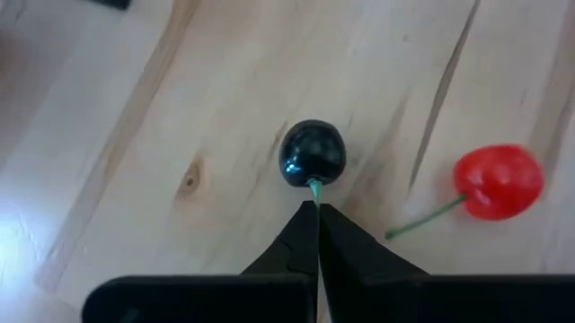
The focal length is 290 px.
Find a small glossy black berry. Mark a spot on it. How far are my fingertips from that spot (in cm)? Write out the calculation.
Where the fingertips would meet: at (317, 215), depth ≈ 11.0 cm
Small glossy black berry: at (313, 153), depth ≈ 9.8 cm
Ahead = object depth - fingertip depth = 9.8 - 11.0 = -1.2 cm
Right of the fingertips ≈ -0.2 cm
Down from the fingertips ≈ -2.3 cm
Straight-line distance = sqrt(ahead^2 + right^2 + down^2) = sqrt((-1.2)^2 + (-0.2)^2 + (-2.3)^2) = 2.6 cm
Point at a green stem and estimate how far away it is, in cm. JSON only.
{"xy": [426, 218], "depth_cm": 10.7}
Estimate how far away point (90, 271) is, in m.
0.122
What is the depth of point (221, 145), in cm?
12.5
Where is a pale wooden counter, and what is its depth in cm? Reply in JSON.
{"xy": [144, 135], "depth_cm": 13.2}
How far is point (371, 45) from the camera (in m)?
0.124
